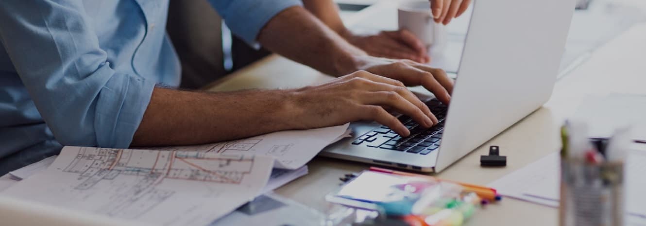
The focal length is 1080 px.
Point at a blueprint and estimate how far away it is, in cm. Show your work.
Position in the image: (276, 145)
Opposite edges: (152, 147), (348, 133)
Size in the image = √((348 - 152)² + (147 - 133)²) = 196 px
True size ≈ 30.6 cm
Depth = focal length × true size / size in the image = 1080 × 30.6 / 196 = 168.6 cm
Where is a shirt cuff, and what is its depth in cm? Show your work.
Position in the image: (121, 110)
Opposite edges: (105, 147), (135, 76)
Size in the image = √((135 - 105)² + (147 - 76)²) = 77 px
True size ≈ 12.2 cm
Depth = focal length × true size / size in the image = 1080 × 12.2 / 77 = 171.1 cm
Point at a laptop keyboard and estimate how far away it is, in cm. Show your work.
Position in the image: (412, 141)
Opposite edges: (352, 144), (443, 125)
Size in the image = √((443 - 352)² + (144 - 125)²) = 93 px
True size ≈ 14.6 cm
Depth = focal length × true size / size in the image = 1080 × 14.6 / 93 = 169.5 cm
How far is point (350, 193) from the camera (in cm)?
151.2
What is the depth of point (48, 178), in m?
1.606
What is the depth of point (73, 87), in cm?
167.8
